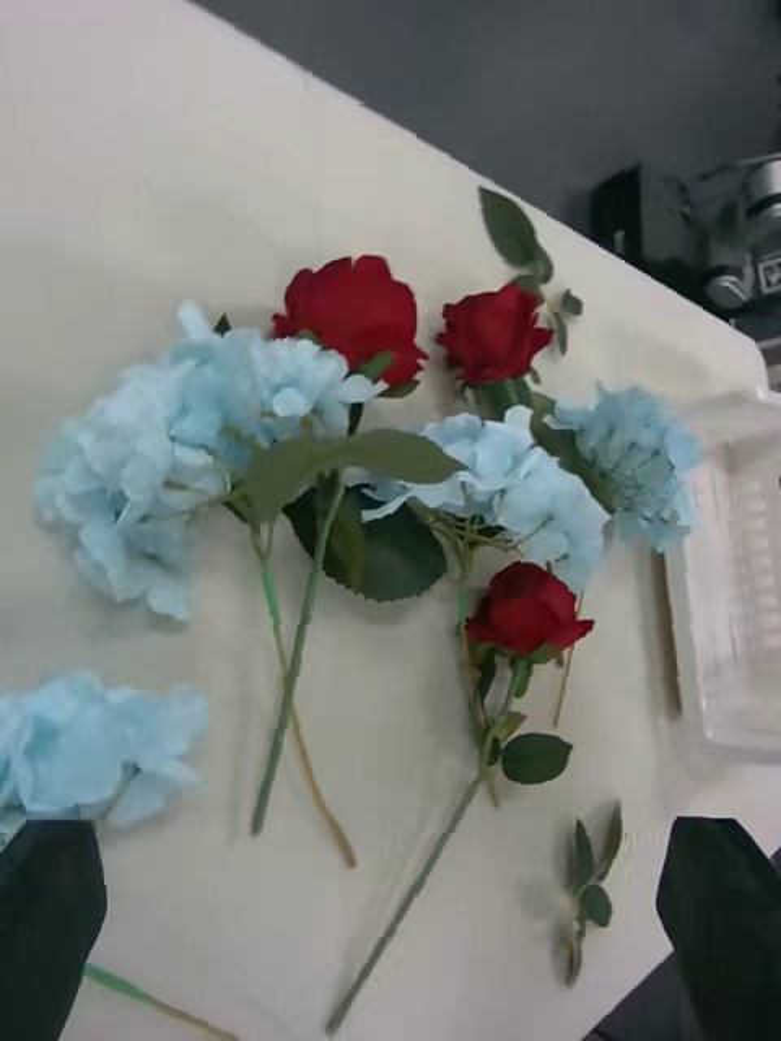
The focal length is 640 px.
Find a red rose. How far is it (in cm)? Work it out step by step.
Position in the image: (362, 309)
Endpoints: (293, 281), (413, 335)
Span in pixels = √((413 − 293)² + (335 − 281)²) = 132 px
True span ≈ 7.1 cm
Distance = focal length × true span ÷ span in pixels = 640 × 7.1 ÷ 132 = 34.4 cm
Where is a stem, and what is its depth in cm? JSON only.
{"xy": [300, 641], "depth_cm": 34.5}
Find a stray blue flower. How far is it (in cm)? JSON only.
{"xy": [505, 475], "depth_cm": 37.4}
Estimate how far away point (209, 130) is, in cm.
37.0
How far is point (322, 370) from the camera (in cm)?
30.8
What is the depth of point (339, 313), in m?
0.331
